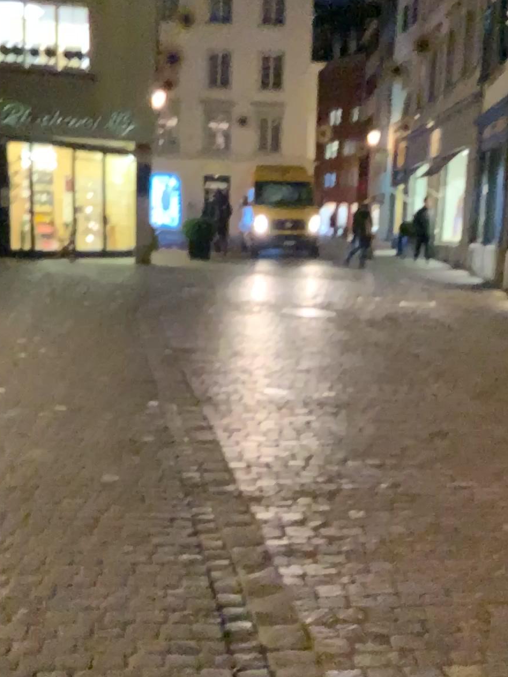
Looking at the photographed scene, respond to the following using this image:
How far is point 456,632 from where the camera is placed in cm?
288

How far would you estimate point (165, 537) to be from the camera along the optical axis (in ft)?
11.8

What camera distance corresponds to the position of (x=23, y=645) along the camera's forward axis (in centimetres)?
265

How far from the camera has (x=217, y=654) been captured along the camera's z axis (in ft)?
8.85

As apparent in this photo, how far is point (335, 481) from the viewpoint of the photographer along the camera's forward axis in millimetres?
4390

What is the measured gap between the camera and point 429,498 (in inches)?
165

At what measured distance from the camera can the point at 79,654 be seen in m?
2.63

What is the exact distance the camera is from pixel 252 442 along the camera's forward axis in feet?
16.3

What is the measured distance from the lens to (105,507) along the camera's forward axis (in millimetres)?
3887
